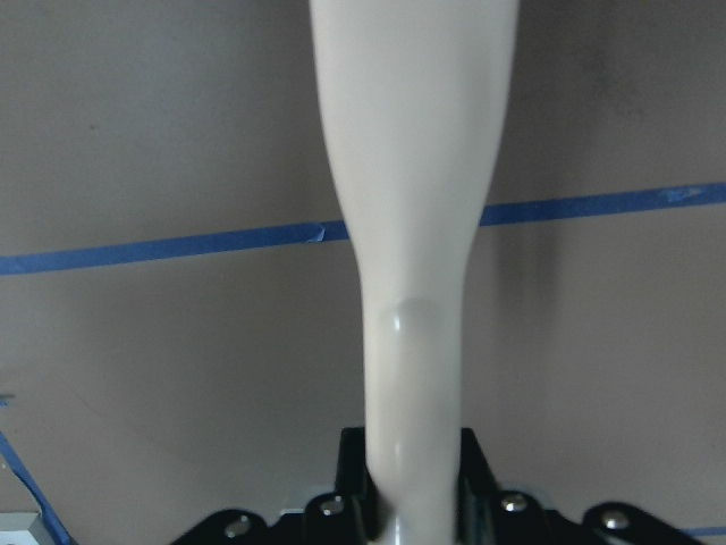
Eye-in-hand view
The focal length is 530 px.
**How far would I have to move to get from pixel <361, 449> to pixel <565, 158> in a straight line?
A: 6.6 cm B: 9.9 cm C: 14.8 cm D: 4.4 cm**
C: 14.8 cm

**How far would I have to move to get from pixel <357, 153> to pixel <128, 392> in a straight line?
A: 10.4 cm B: 15.7 cm C: 23.7 cm**
C: 23.7 cm

**How far would I have to move to get from pixel <84, 84> to pixel <513, 380> in a straight line?
A: 24.4 cm B: 38.1 cm**
A: 24.4 cm

